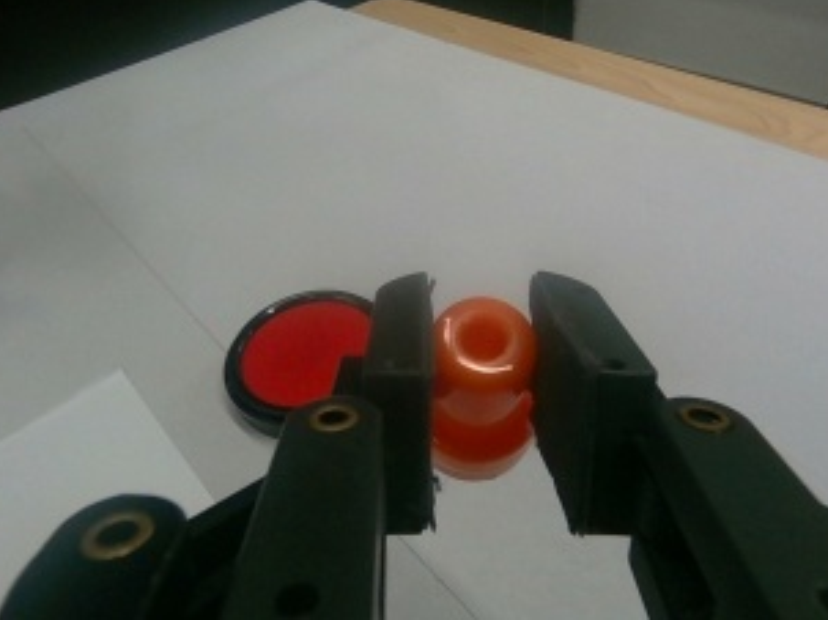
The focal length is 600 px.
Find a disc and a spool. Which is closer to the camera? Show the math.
Disc: at (300, 358), depth: about 23.5 cm
Spool: at (481, 379), depth: about 9.4 cm
Comparison: 9.4 < 23.5
Answer: spool
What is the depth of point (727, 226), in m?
0.288
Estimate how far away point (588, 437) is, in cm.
7.6
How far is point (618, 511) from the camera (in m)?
0.078
